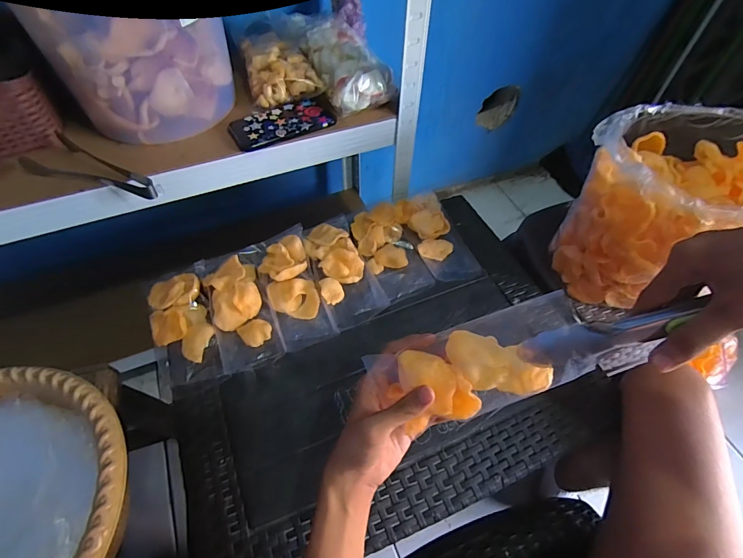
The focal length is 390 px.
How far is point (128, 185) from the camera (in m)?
0.485
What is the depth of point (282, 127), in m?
0.561
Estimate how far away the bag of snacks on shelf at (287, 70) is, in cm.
61.4
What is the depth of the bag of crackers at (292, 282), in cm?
57.4
